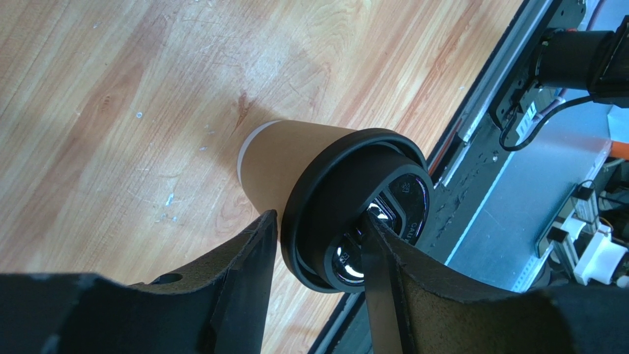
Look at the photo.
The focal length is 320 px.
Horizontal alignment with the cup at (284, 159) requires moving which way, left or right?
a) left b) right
a) left
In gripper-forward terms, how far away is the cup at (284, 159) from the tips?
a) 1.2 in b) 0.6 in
a) 1.2 in
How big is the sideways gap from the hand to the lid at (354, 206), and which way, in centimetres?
Right 1.5 cm
